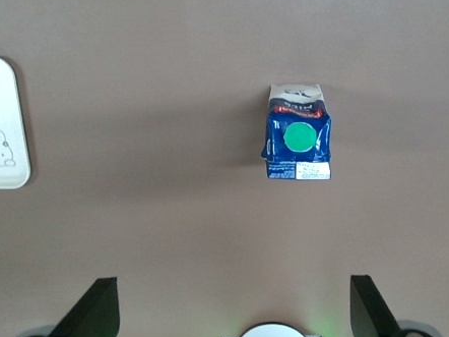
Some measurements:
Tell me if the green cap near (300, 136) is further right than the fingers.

Yep

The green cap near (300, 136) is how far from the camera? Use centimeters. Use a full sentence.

The green cap near (300, 136) has a depth from the camera of 42.9 centimetres.

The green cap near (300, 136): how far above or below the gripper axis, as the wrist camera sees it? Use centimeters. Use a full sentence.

The gripper's vertical error to the green cap near (300, 136), expressed in its own frame, is 3.1 centimetres up.

